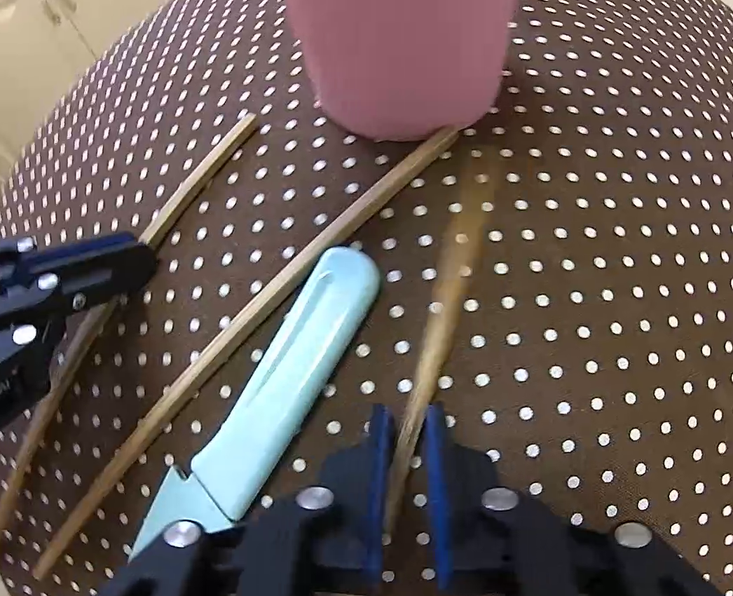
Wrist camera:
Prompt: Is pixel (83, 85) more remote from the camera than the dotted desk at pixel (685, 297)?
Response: yes

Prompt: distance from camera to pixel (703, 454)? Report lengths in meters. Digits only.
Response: 0.097

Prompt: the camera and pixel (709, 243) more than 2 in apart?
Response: yes

